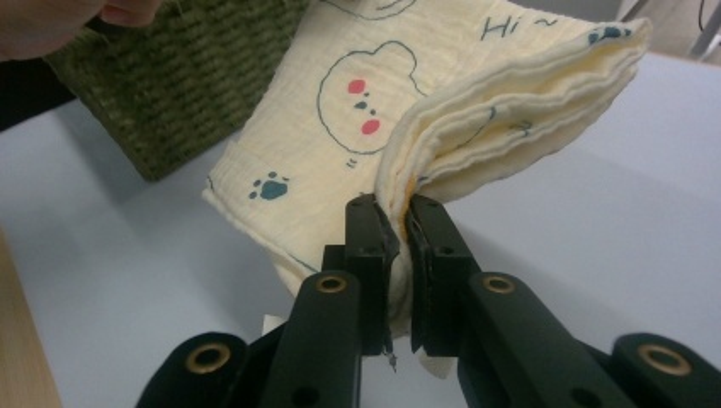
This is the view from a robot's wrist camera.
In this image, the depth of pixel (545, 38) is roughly 5 inches.
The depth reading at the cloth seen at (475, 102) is 4 inches.
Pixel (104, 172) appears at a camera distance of 13 inches.
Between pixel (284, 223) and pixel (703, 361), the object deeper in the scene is pixel (284, 223).
